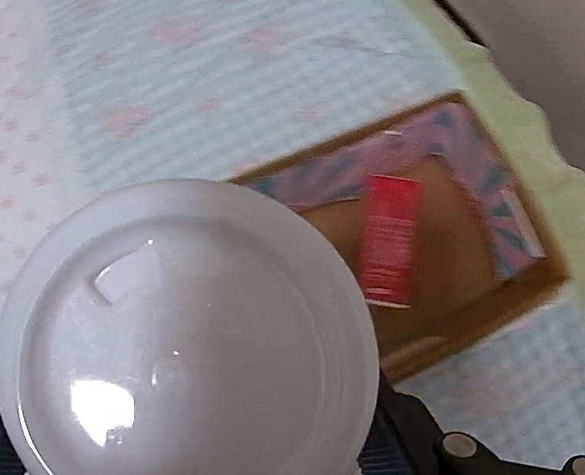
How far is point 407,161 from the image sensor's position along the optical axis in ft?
1.392

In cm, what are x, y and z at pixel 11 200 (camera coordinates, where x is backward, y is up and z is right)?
(-46.1, 4.0, -30.6)

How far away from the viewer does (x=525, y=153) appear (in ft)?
1.502

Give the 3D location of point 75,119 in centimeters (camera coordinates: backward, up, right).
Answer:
(-48.5, 13.3, -23.9)

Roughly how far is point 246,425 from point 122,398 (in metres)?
0.022

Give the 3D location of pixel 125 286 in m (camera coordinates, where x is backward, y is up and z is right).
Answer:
(-0.083, -0.009, -0.030)

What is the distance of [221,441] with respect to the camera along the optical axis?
7.7 cm

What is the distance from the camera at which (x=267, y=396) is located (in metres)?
0.080

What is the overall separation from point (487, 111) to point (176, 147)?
12.99 inches

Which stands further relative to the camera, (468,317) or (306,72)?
(306,72)

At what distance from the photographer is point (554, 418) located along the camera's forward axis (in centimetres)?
37.3

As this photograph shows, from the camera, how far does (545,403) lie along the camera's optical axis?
0.378m

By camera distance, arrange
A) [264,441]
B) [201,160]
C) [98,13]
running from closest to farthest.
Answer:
1. [264,441]
2. [201,160]
3. [98,13]

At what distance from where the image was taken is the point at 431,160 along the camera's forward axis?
1.450 feet

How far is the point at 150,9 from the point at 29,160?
0.775 ft

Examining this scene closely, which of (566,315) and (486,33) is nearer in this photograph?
(566,315)

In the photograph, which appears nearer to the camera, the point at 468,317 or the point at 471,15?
the point at 468,317

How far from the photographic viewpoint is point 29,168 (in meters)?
0.471

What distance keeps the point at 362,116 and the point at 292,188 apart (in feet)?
0.447

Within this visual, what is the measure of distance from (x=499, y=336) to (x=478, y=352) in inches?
0.98

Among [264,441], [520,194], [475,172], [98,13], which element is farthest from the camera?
[98,13]

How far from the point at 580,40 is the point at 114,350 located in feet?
2.132

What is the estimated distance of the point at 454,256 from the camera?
418 millimetres
